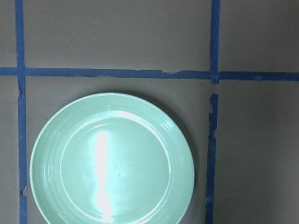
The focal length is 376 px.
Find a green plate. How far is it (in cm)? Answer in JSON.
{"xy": [111, 173], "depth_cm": 48.1}
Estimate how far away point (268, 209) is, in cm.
48.1
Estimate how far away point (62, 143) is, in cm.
47.6
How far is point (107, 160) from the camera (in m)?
0.479
